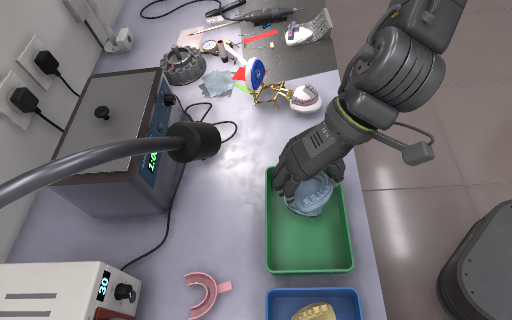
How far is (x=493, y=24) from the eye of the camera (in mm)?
1855

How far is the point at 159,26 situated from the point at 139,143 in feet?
2.692

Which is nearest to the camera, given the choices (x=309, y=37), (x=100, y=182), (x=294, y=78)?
(x=100, y=182)

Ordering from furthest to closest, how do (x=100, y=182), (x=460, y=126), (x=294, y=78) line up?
1. (x=460, y=126)
2. (x=294, y=78)
3. (x=100, y=182)

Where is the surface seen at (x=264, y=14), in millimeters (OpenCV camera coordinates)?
(23, -387, 817)

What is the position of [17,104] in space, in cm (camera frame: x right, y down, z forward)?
(-44.9, -10.4, 57.8)

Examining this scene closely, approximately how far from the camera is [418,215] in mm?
1291

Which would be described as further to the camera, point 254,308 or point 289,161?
point 254,308

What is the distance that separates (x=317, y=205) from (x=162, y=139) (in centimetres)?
27.1

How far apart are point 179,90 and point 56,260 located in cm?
43.1

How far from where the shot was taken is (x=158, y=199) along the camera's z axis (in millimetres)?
523

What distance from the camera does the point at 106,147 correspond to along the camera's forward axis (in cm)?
19.3

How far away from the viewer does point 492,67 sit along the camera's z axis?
167.2 cm

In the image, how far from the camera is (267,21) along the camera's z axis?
840 mm

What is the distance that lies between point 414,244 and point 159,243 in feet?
3.545

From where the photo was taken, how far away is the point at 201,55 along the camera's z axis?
31.62 inches

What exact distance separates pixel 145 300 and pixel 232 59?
0.562m

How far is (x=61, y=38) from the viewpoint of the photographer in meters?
0.731

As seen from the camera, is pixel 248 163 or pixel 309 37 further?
pixel 309 37

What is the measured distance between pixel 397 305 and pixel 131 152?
3.997ft

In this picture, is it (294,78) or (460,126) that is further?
(460,126)

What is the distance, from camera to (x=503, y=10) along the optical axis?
1.913m

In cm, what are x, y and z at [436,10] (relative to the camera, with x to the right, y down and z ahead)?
(16.8, -13.9, 28.6)
